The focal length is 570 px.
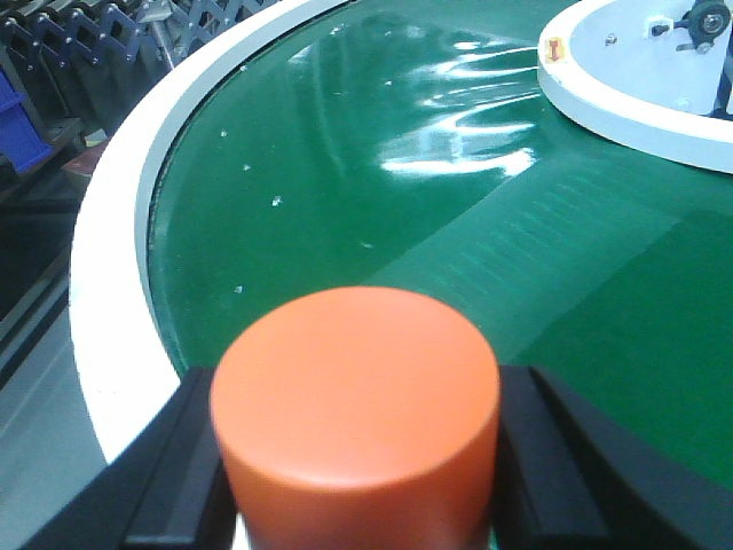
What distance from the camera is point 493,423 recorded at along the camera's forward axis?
87 millimetres

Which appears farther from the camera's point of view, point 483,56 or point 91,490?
point 483,56

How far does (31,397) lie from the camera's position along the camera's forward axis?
1480mm

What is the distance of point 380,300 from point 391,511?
0.126 ft

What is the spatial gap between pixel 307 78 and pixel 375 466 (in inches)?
33.54

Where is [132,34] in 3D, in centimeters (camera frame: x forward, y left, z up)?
(163.2, 67.1, 63.4)

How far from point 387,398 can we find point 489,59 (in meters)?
0.819

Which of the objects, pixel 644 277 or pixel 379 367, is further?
pixel 644 277

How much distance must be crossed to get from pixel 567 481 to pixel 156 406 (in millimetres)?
326

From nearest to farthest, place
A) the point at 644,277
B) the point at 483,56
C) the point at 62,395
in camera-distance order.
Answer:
the point at 644,277
the point at 483,56
the point at 62,395

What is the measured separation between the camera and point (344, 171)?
2.098 feet

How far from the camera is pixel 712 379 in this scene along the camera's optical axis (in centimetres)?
36.5

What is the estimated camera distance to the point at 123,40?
1.676 metres

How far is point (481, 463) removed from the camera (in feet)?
0.280

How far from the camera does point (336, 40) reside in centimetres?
98.2

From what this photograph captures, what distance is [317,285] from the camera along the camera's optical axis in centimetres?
49.3

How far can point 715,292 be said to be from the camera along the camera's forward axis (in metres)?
0.421

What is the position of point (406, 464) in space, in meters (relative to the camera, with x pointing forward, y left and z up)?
(0.077, -0.005, -0.028)

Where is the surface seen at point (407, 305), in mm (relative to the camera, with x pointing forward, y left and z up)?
(103, -7, -9)

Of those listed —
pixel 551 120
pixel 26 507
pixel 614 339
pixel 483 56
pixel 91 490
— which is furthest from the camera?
pixel 26 507

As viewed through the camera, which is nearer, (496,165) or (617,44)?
(496,165)

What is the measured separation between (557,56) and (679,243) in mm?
329

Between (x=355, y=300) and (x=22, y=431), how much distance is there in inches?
62.96
